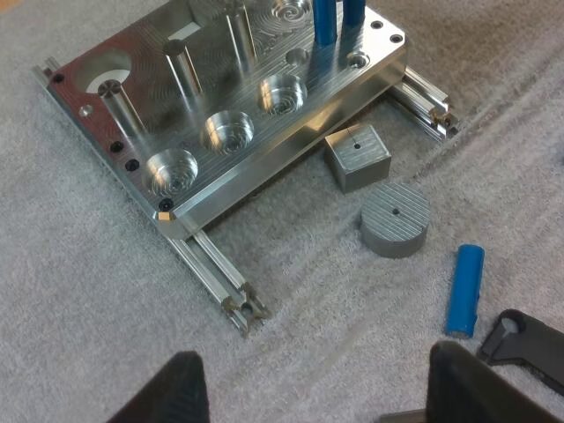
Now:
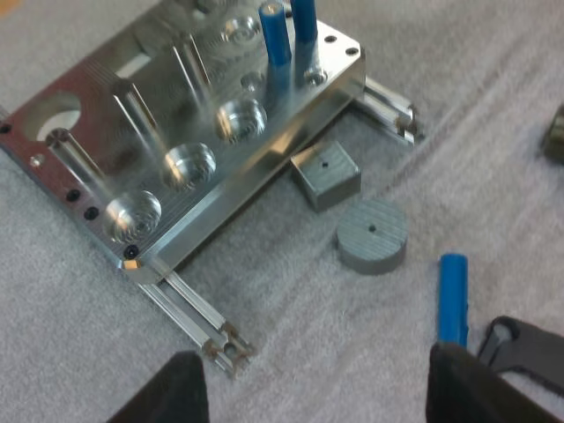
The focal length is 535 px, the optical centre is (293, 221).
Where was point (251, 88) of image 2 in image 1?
[295, 64]
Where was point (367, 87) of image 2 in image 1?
[407, 76]
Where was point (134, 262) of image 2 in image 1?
[167, 214]
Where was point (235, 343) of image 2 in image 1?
[252, 304]
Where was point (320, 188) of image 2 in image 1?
[350, 168]
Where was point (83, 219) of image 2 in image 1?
[124, 170]
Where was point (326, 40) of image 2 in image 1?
[372, 25]
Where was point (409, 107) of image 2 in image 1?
[445, 100]
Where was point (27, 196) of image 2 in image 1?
[70, 145]
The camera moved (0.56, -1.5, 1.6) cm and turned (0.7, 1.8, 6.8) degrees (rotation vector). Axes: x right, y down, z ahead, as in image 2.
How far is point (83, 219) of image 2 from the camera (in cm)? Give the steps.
Same point in image 1: (124, 170)
Lens distortion: small
Corrected for the turn = (124, 170) rotated by (-0.7, -1.8, -6.8) degrees = (101, 198)
Shift in y = 198 - 219 = -21 px
Pixels from centre = 198 - 221 = -23 px
Depth = (focal length · move down - pixels from centre · move ahead) / shift = (535 · (-1.5) - (-23) · 1.6) / (-21) = (-802.5 - (-36.8)) / (-21) = -765.7 / (-21) = 36.5 cm
